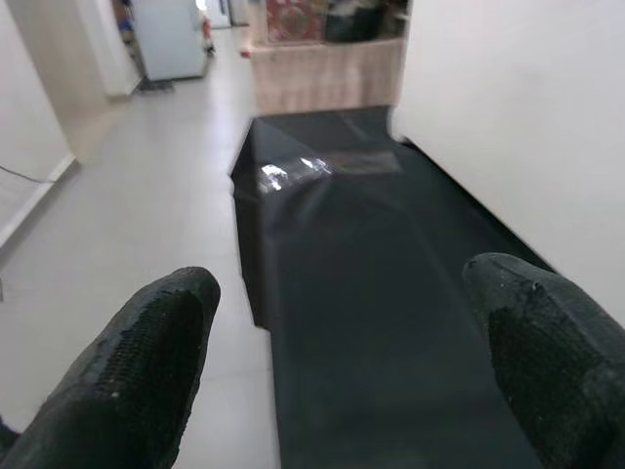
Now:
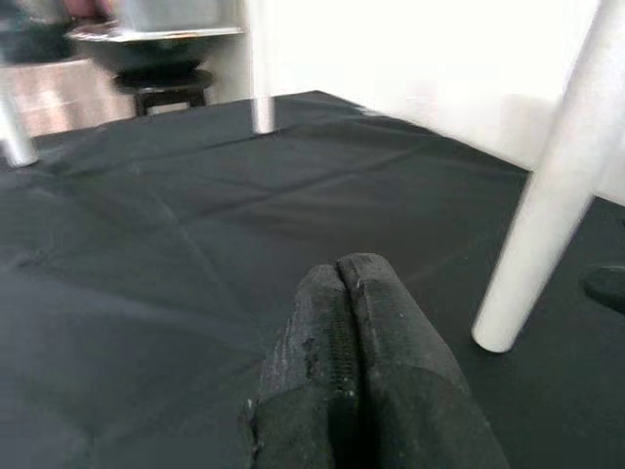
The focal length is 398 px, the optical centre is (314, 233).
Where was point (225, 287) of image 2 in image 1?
out of view
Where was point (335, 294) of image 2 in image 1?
on the gripper
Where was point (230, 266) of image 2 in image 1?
out of view
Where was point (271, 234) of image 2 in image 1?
out of view
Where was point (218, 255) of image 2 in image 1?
out of view
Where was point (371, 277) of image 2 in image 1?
on the gripper
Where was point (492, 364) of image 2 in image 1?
out of view
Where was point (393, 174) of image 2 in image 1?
out of view
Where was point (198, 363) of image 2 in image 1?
out of view
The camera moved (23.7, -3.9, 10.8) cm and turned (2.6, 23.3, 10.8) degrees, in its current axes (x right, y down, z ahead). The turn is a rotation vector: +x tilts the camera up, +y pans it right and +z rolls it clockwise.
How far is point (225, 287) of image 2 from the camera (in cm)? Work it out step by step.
Match in image 1: out of view, so can't triangulate
Estimated depth ≈ 30.3 cm
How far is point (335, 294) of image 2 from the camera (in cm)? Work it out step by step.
Match in image 1: it moves with the camera, so can't triangulate
Estimated depth ≈ 7.6 cm
